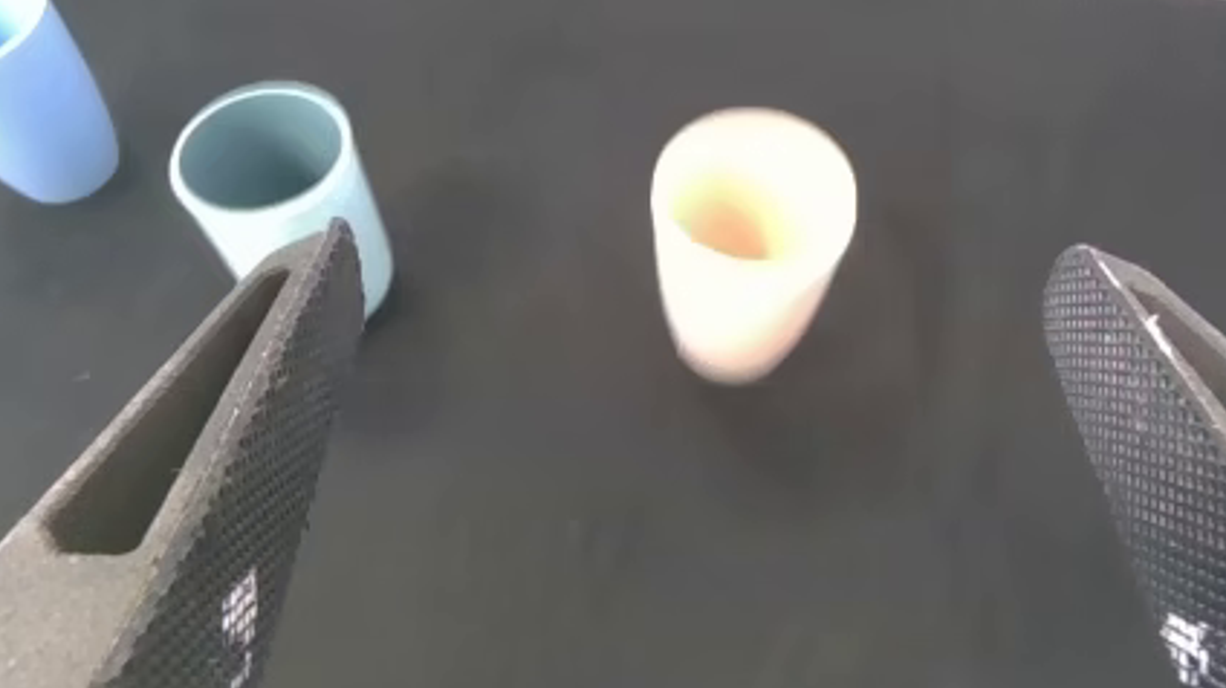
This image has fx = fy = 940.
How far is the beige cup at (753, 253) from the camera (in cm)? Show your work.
Physical size ≈ 12.2 cm
Edge pixels: (753, 111), (753, 380)
Apparent size = 380 − 111 = 269 px
Depth = focal length × physical size / apparent size = 940 × 12.2 / 269 = 42.6 cm
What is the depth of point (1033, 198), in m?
0.49
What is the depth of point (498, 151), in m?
0.51
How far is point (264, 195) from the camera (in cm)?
43.5
